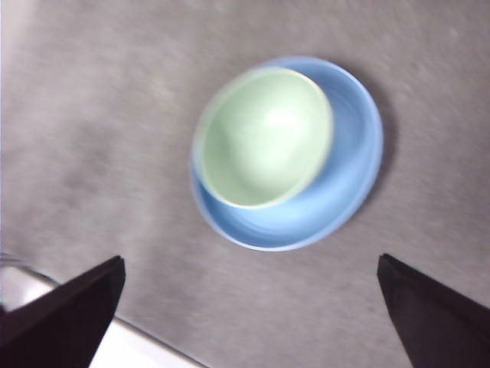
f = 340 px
Query: How far ahead of your fingertips is the blue plate at pixel column 293, row 224, counting only the way the gripper faces?
Result: 19.5 cm
Query: Gripper aimed at the pale green bowl at pixel column 262, row 143, within 4.2 cm?
Result: yep
Query: How far forward of the tool tip is the pale green bowl at pixel column 262, row 143, along the tool axis?
Result: 26.0 cm
Query: Can you confirm the blue plate at pixel column 293, row 224 lies to the right of the end effector?
Result: yep
